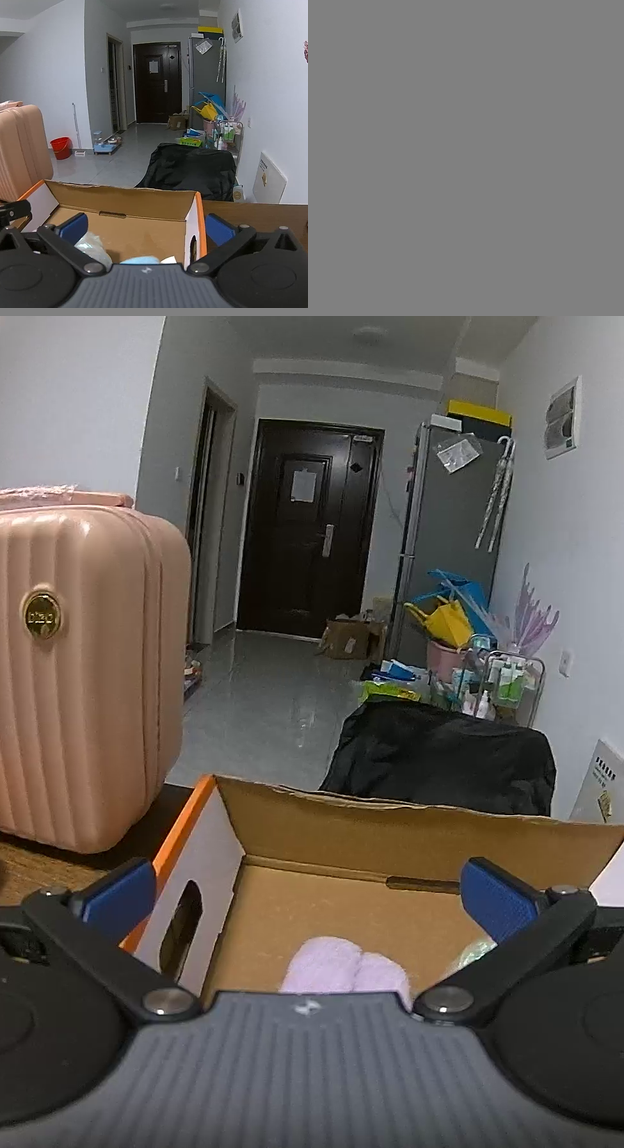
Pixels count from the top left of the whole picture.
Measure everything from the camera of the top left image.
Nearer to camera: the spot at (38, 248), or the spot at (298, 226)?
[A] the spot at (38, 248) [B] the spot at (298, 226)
[A]
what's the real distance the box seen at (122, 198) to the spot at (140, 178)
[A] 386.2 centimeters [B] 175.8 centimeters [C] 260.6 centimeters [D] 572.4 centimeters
[B]
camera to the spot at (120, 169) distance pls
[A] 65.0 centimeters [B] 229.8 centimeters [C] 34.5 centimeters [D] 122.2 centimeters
[B]
